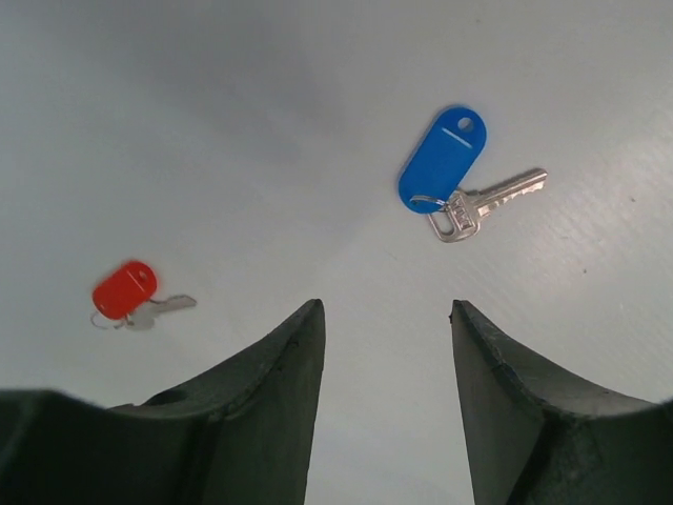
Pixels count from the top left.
If the image were flipped so that up becomes down, which side of the blue-tagged key at <453, 141> would the red-tagged key at <125, 289> be on, right or left? Answer: left
From the viewpoint of someone looking back toward the camera, is the red-tagged key at <125, 289> on their left or right? Answer: right
